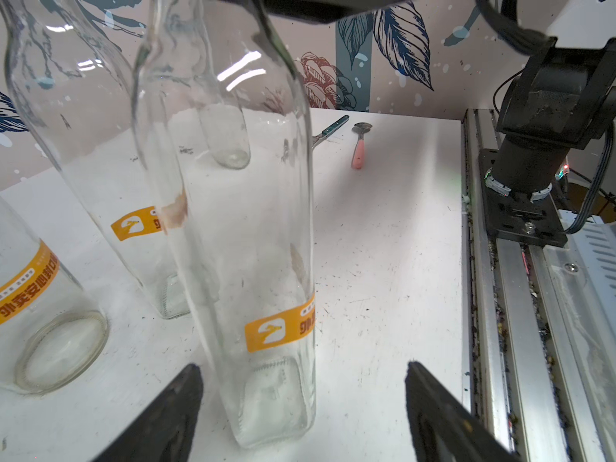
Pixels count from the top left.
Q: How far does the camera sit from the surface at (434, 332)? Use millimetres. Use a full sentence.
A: The surface at (434, 332) sits 228 mm from the camera.
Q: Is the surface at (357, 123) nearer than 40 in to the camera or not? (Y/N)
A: Y
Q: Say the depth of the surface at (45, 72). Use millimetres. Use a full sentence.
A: The surface at (45, 72) lies at roughly 119 mm from the camera.
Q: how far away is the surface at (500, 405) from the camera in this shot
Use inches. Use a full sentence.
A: The camera sees the surface at (500, 405) at a depth of 7.4 in.
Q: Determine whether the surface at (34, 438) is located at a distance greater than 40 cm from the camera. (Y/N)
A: N
